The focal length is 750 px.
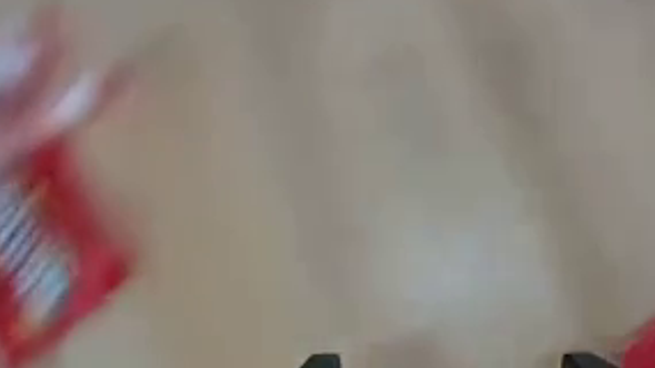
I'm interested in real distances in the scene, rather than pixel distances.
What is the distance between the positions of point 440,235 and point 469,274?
16 mm

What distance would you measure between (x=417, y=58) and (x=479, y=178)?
4.5cm

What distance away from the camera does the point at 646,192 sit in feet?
0.72

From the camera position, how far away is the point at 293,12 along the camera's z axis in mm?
267

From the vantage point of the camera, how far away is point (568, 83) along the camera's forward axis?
233 mm

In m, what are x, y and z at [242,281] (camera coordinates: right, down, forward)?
(-0.029, 0.034, 0.259)

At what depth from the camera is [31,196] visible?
11.14 inches

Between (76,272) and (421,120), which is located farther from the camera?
(76,272)

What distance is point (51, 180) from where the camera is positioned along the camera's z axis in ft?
0.93

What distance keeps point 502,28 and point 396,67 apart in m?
0.04

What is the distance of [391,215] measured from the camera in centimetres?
24.5

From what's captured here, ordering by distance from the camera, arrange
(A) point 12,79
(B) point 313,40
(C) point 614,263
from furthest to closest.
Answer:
1. (A) point 12,79
2. (B) point 313,40
3. (C) point 614,263

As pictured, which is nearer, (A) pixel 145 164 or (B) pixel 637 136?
(B) pixel 637 136

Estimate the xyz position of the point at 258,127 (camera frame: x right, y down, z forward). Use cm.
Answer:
(-2.3, -1.9, 26.5)

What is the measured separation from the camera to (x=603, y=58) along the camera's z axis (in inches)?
9.08

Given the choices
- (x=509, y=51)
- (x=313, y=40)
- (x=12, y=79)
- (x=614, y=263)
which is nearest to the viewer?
(x=614, y=263)

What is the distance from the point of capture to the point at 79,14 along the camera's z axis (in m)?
0.29

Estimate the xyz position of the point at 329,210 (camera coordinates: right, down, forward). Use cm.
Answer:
(0.1, 0.9, 25.2)

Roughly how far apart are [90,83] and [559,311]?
0.18 meters

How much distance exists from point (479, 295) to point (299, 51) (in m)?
0.10

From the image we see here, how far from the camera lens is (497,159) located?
0.24 metres

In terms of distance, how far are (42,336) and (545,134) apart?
19.0 centimetres

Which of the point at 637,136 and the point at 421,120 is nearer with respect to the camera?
the point at 637,136
